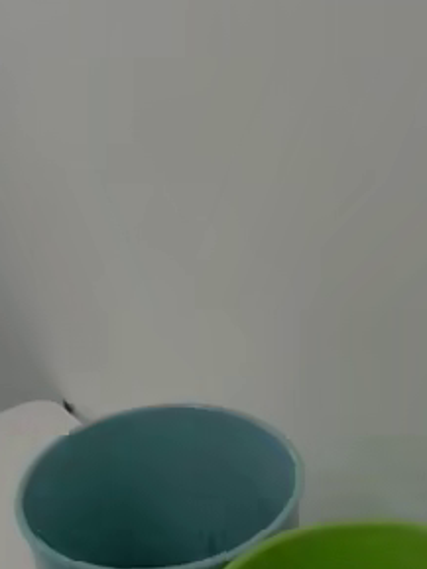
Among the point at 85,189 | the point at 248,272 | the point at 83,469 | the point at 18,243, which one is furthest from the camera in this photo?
the point at 18,243

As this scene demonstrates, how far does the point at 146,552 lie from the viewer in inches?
21.02

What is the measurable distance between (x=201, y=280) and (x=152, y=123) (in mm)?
143

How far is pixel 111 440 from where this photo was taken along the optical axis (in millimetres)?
511

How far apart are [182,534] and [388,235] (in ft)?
0.81

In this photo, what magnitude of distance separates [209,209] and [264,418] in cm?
18.1

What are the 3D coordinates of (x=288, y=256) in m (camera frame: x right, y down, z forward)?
(0.054, -0.020, 0.577)

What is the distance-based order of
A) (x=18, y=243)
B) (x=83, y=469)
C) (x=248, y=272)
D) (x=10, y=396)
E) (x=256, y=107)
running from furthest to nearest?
(x=10, y=396) > (x=18, y=243) > (x=248, y=272) > (x=256, y=107) > (x=83, y=469)

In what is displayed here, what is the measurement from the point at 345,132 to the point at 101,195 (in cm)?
34.6

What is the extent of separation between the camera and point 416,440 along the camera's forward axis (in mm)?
520

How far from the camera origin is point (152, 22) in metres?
0.64

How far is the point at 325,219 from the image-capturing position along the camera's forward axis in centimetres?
53.4

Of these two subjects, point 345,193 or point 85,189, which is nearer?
point 345,193

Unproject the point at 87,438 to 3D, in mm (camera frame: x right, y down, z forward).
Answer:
(-83, 101, 500)

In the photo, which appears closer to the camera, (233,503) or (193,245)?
(233,503)

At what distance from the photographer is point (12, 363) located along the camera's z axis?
1.16 metres

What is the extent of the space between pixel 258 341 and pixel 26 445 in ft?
1.33

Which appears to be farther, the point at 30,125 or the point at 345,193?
the point at 30,125

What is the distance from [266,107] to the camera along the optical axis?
0.55 metres

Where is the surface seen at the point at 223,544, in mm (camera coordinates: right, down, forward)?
(6, 178, 525)

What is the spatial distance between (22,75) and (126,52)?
8.99 inches

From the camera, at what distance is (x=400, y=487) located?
542mm

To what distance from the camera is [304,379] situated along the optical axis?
59.8 centimetres
